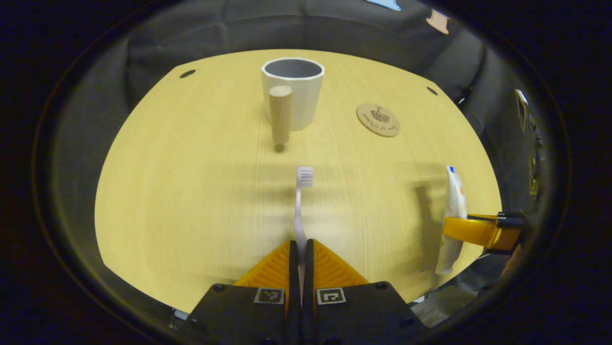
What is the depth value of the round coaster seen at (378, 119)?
~27.8 centimetres
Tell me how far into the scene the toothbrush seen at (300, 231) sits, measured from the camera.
~14.2 centimetres
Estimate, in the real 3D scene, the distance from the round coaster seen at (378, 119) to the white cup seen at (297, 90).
~18.4 centimetres
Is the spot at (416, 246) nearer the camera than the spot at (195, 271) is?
no
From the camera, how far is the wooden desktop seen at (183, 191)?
~17.5 centimetres
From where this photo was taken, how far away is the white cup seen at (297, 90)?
~16.9 centimetres
